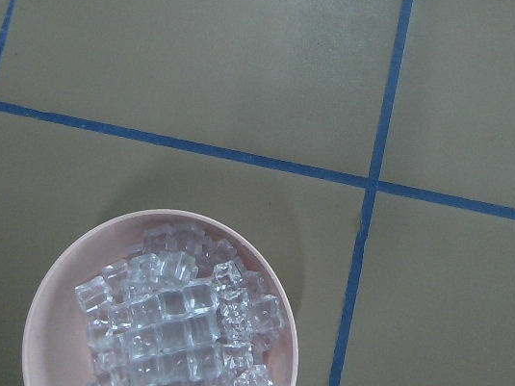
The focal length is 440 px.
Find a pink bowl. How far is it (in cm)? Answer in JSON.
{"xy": [56, 351], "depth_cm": 35.5}
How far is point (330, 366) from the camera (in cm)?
39.8
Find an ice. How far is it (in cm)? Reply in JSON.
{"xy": [94, 292], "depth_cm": 37.3}
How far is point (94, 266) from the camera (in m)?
0.374
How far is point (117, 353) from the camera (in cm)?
36.6
